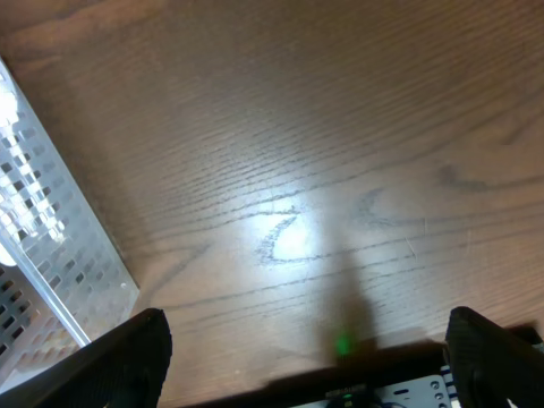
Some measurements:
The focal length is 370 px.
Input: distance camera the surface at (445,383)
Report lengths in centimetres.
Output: 35.3 cm
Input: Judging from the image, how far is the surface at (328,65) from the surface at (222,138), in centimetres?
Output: 9.7 cm
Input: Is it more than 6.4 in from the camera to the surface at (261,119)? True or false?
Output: true
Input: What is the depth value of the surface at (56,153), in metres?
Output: 0.308 m
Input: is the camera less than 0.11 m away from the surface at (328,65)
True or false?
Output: false
